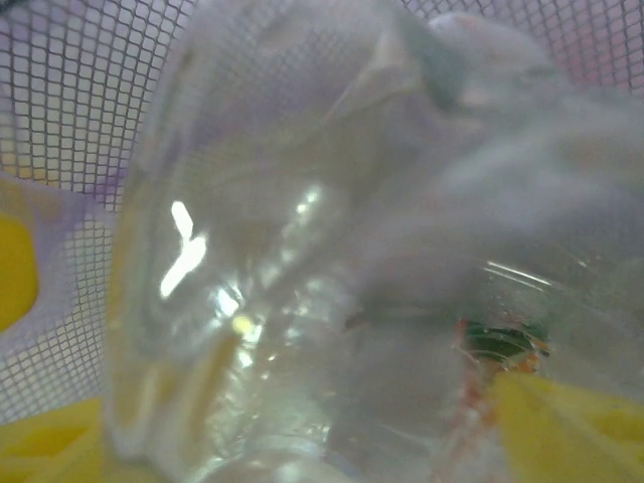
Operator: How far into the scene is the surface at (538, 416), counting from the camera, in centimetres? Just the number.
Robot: 7.3
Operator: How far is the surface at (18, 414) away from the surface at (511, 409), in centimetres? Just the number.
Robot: 36.2
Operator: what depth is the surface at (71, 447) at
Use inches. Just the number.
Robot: 2.5
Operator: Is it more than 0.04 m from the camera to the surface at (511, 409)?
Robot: Yes
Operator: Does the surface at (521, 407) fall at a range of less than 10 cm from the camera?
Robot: Yes
